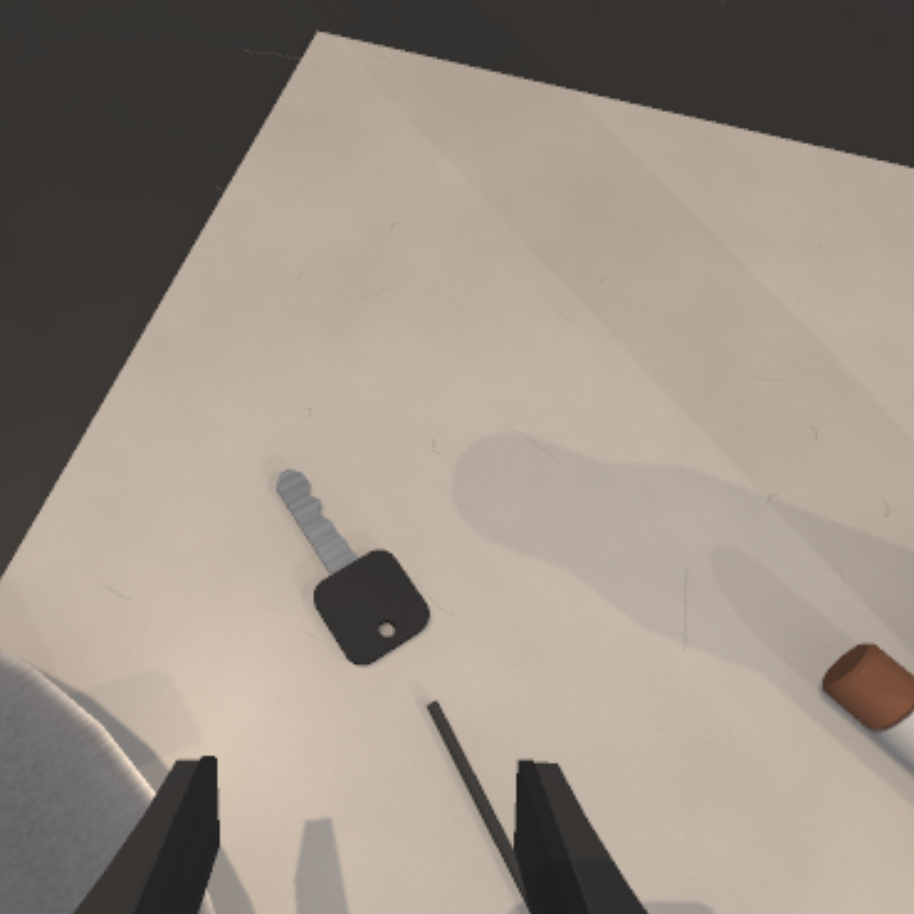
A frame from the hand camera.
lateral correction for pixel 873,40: right
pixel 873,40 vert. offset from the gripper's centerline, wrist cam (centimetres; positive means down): -18
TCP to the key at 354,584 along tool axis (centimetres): 8
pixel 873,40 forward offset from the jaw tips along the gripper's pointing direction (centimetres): 21
